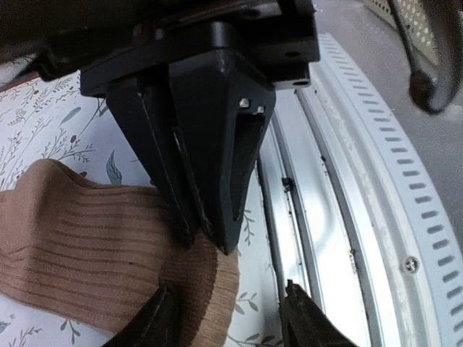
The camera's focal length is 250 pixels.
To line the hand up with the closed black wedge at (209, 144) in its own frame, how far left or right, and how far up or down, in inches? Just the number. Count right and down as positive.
(-0.3, -2.4)
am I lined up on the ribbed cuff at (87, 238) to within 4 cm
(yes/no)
no
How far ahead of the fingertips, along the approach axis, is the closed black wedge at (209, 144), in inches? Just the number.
0.4
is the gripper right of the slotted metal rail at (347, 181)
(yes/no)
no
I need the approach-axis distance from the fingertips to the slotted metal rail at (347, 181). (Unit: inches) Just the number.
2.5
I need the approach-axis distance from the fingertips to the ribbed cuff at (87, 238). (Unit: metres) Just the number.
0.025
